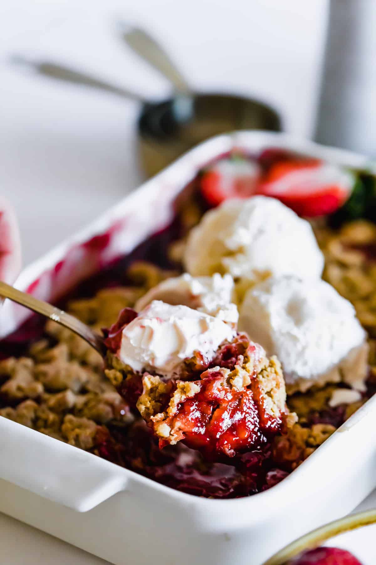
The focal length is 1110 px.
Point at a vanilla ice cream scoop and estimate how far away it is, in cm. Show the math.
Pixel: (253, 241)
Opposite edges: (188, 239), (316, 243)
Size in pixels = √((316 - 188)² + (243 - 239)²) = 128 px
True size ≈ 5.3 cm
Depth = focal length × true size / size in pixels = 1110 × 5.3 / 128 = 46.0 cm
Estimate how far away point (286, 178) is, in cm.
50.8
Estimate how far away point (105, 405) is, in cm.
41.1
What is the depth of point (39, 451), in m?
0.360
